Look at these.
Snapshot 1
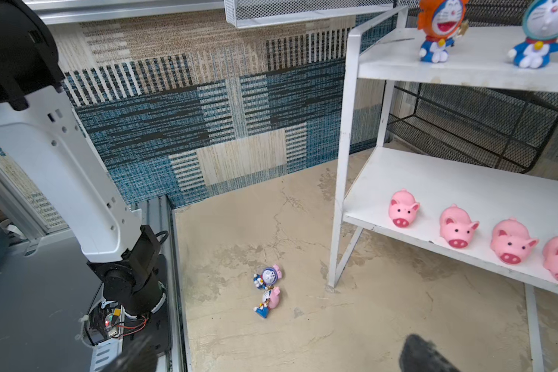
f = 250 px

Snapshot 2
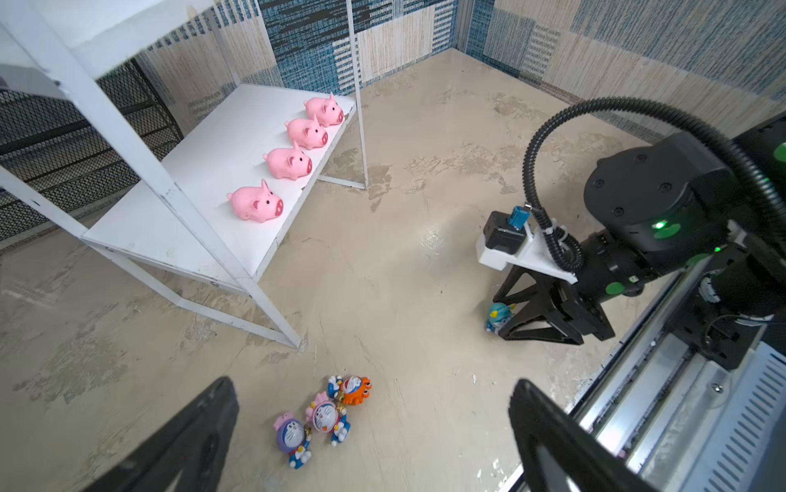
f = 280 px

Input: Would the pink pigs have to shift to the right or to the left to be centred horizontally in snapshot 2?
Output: right
